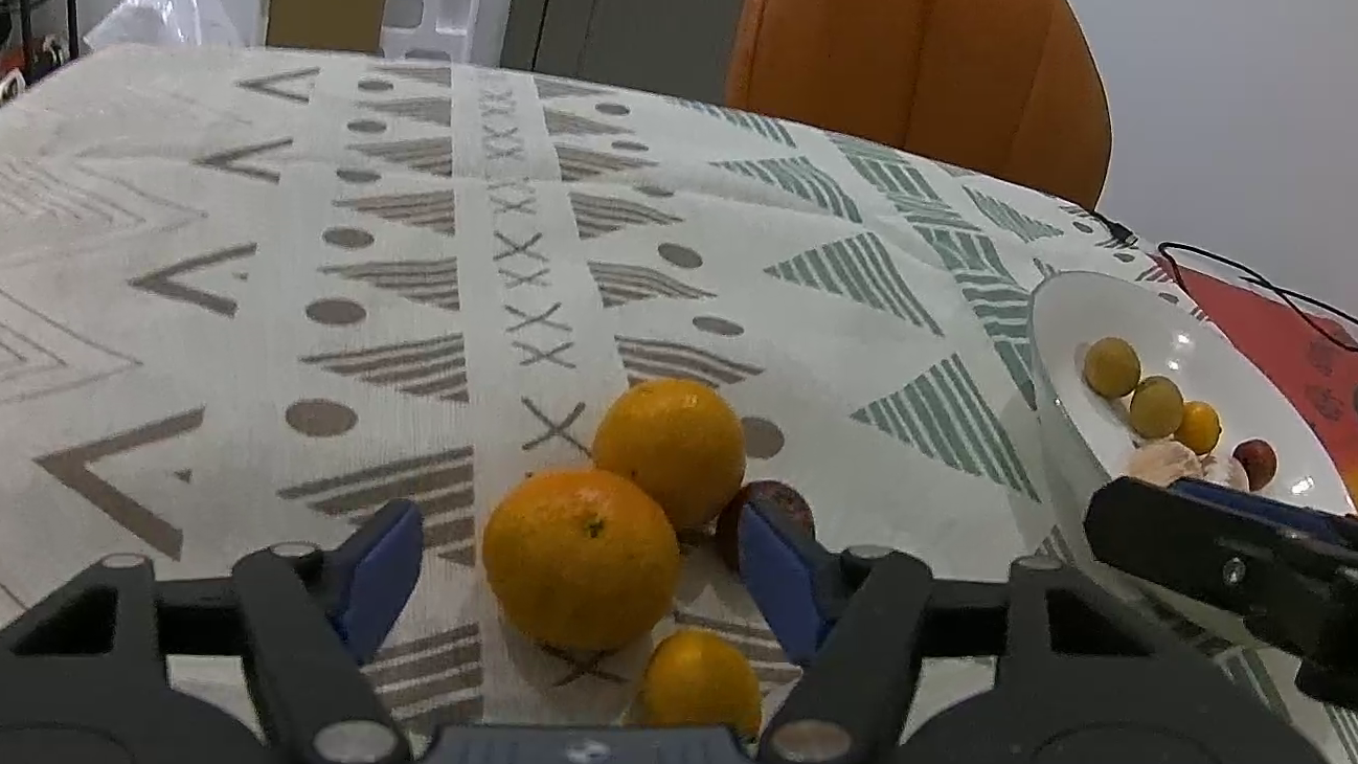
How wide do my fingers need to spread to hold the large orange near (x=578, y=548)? Just about 4.2 centimeters.
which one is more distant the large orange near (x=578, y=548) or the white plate Probably the white plate.
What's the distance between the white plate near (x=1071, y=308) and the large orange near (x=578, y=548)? My estimate is 25.8 centimeters.
